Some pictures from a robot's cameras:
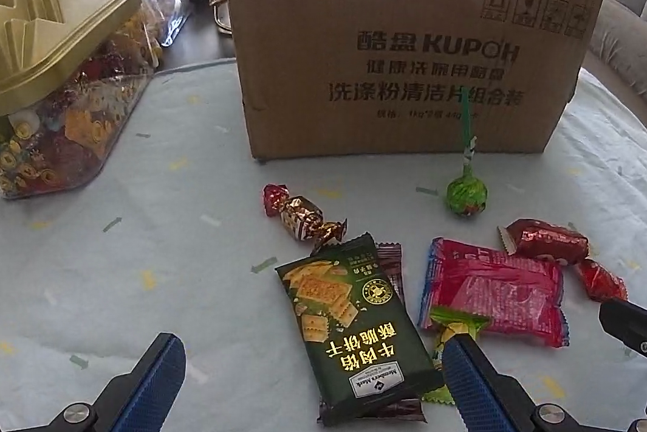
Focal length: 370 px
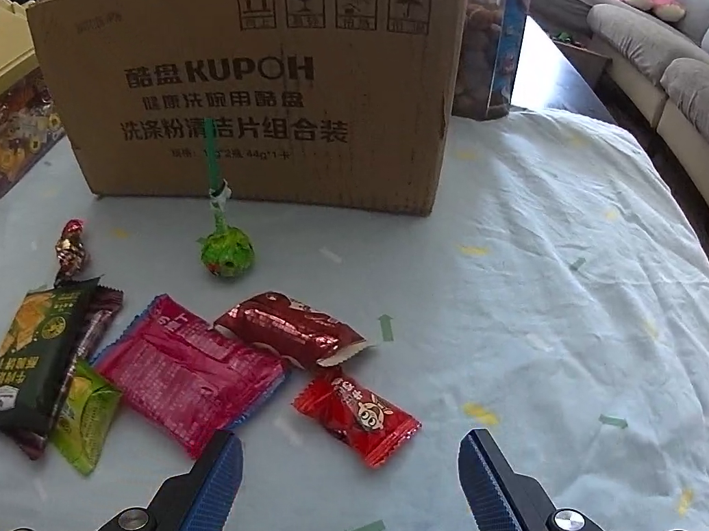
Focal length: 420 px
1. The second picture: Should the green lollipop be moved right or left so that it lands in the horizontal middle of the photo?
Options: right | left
right
